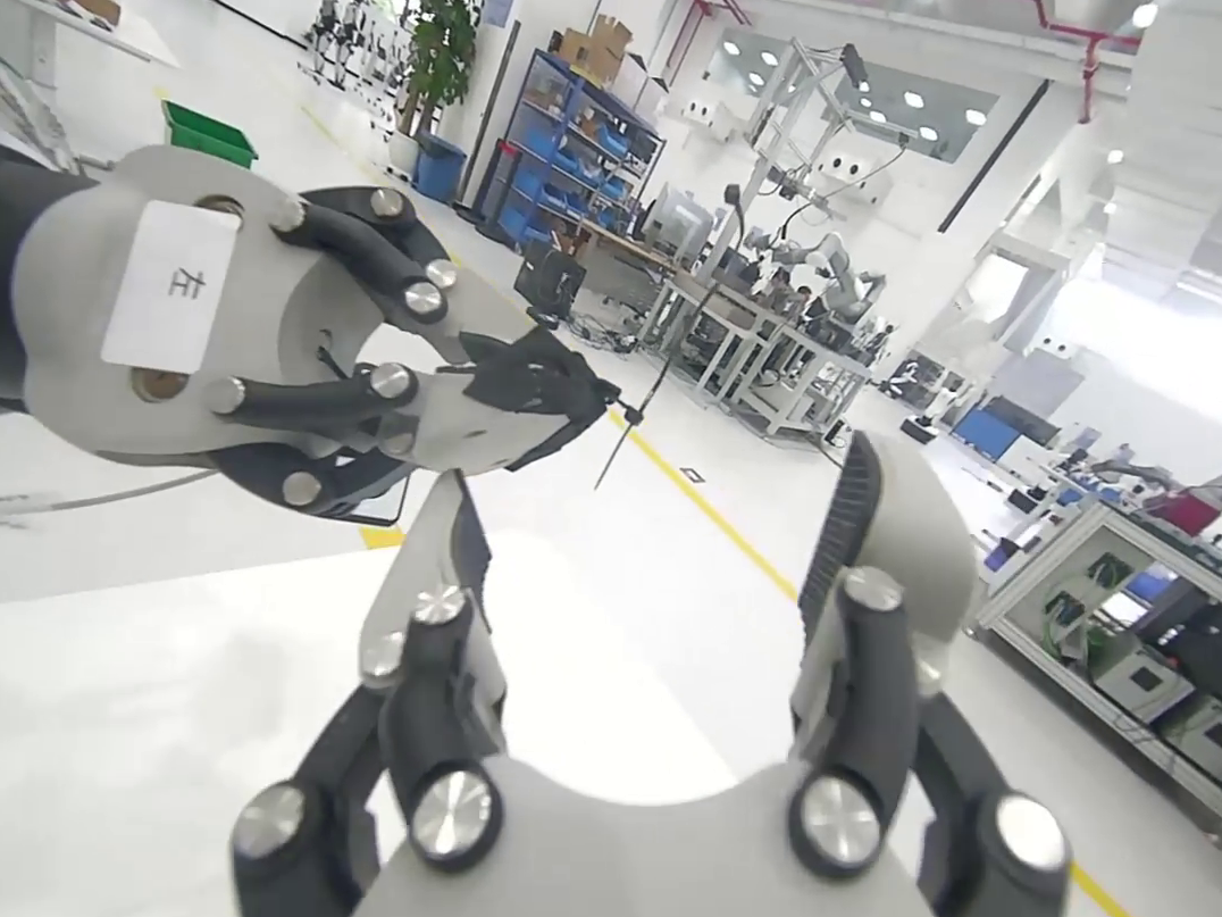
the white label @ (165, 311) maximum length (cm) = 4
sensor-to-white label @ (165, 311) distance (cm) = 11
